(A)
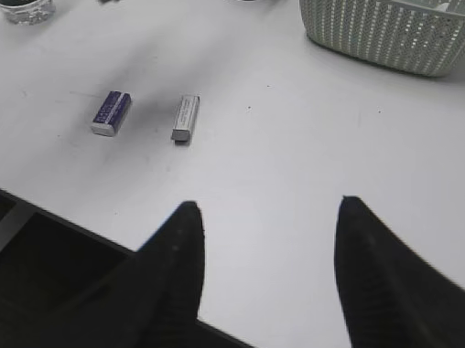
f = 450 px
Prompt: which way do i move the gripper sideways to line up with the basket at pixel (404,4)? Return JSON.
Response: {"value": "right"}

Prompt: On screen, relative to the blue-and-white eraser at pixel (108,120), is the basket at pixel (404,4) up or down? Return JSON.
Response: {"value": "up"}

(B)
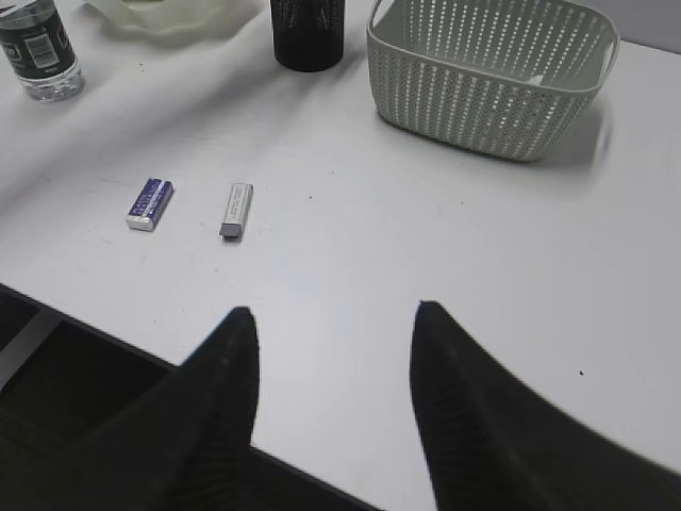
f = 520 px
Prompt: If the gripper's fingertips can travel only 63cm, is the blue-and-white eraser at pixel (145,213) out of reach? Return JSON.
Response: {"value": false}

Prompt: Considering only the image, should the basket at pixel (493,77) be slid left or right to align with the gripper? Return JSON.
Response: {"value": "left"}

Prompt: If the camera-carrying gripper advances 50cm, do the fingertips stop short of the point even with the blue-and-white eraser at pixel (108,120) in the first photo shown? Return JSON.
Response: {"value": false}

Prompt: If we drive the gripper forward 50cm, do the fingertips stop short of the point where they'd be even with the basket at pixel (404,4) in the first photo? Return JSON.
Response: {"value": false}

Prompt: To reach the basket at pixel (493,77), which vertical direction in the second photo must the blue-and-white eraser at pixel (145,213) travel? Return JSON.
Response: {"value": "up"}

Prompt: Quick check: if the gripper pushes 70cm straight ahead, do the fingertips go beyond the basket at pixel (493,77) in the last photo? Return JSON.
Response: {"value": true}

